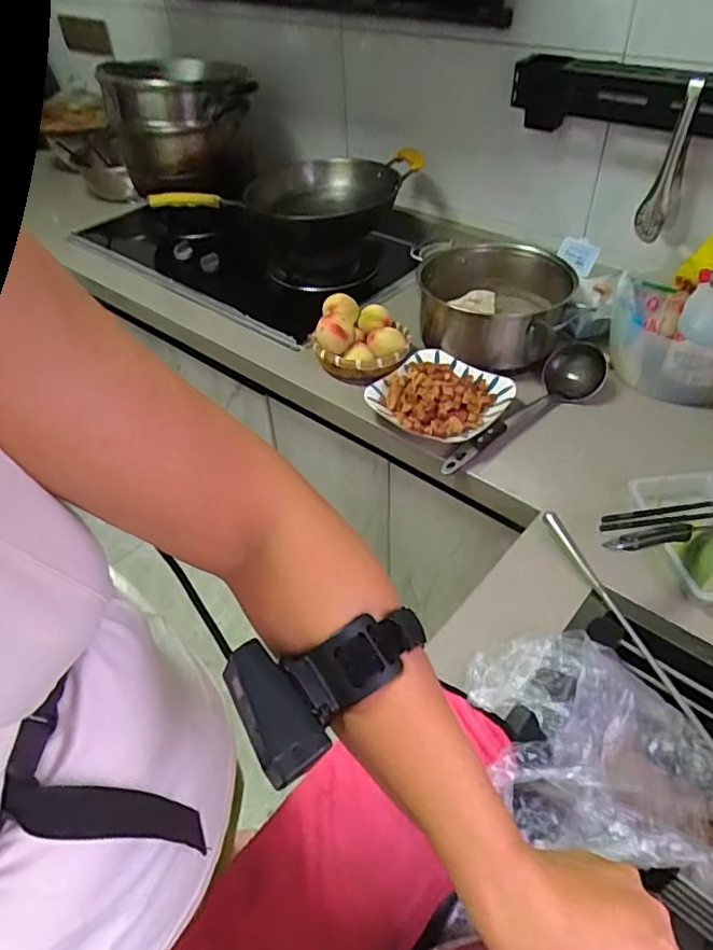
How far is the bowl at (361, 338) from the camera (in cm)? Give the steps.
Edges: (315, 326), (406, 358)
Physical span ~ 15.8 cm
Span in the image = sqrt((406 - 315)**2 + (358 - 326)**2) = 96 px
Focal length ~ 610 px
Depth = focal length * physical span / span in the image = 610 * 15.8 / 96 = 100.4 cm
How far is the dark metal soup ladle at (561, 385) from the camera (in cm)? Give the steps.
Edges: (440, 468), (608, 373)
Physical span ~ 28.6 cm
Span in the image = sqrt((608 - 440)**2 + (468 - 373)**2) = 193 px
Depth = focal length * physical span / span in the image = 610 * 28.6 / 193 = 90.4 cm
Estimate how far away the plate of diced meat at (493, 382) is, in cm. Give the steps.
Edges: (363, 397), (516, 387)
Physical span ~ 23.0 cm
Span in the image = sqrt((516 - 363)**2 + (397 - 387)**2) = 153 px
Depth = focal length * physical span / span in the image = 610 * 23.0 / 153 = 91.7 cm
